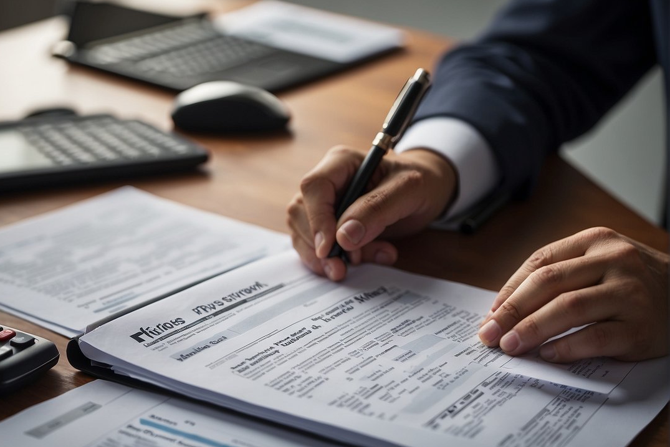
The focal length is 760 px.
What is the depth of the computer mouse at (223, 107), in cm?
101.5
